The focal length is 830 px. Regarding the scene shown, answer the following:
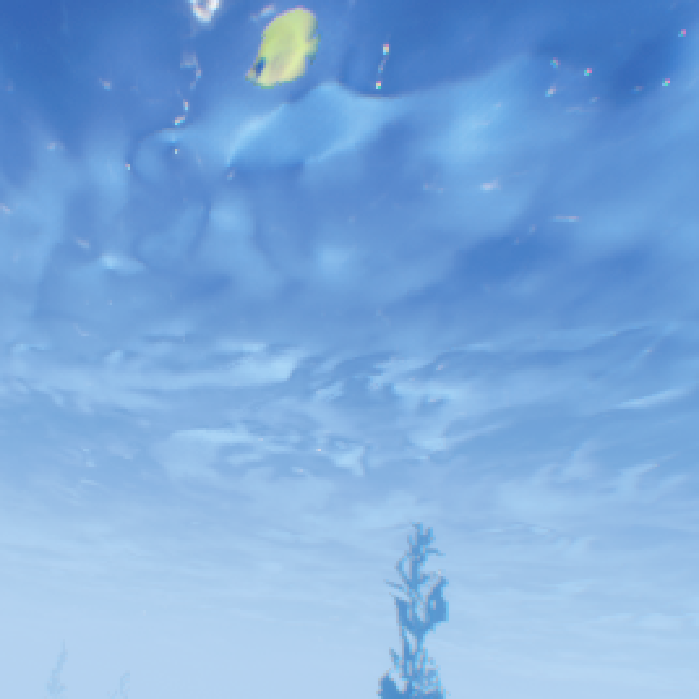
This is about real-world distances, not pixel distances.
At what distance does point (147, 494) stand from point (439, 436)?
10.8 m

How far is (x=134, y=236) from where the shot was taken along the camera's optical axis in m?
13.0

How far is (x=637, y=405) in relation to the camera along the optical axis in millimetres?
18304

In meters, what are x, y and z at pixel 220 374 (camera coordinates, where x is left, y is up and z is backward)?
(2.81, -0.58, -17.60)

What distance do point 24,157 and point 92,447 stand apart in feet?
41.4

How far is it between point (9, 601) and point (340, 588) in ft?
93.3

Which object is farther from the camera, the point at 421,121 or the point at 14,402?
the point at 14,402

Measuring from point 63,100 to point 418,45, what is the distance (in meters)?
4.25

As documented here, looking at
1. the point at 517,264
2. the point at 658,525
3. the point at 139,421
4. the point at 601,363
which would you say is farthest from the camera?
the point at 658,525

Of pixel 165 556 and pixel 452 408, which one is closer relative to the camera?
pixel 452 408

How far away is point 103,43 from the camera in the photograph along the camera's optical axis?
954 centimetres

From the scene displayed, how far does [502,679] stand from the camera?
7087 cm

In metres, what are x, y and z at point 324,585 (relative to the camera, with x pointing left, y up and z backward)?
(1.30, -11.19, -38.74)

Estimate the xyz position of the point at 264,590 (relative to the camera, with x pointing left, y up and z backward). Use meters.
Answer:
(4.39, -12.37, -41.36)

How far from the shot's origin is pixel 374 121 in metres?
10.8

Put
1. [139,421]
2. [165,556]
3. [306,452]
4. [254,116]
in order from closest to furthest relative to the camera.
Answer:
1. [254,116]
2. [139,421]
3. [306,452]
4. [165,556]

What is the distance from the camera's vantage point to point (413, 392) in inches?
713

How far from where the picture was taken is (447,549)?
30.5 m

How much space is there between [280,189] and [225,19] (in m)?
2.96

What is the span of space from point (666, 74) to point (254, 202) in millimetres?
5108

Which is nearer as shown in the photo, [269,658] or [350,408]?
[350,408]

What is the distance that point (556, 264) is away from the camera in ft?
44.7

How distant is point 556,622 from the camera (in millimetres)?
42691
